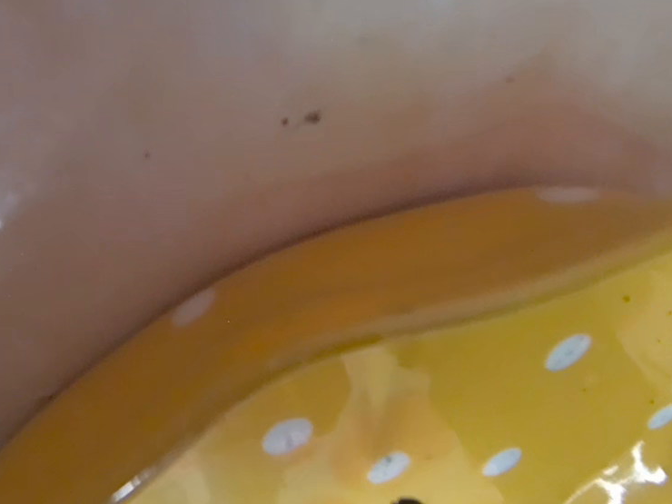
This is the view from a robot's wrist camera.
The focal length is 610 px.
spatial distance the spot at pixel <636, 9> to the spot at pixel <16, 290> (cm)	8.9
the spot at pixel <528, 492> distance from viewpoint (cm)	15.1
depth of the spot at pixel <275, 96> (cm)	7.2
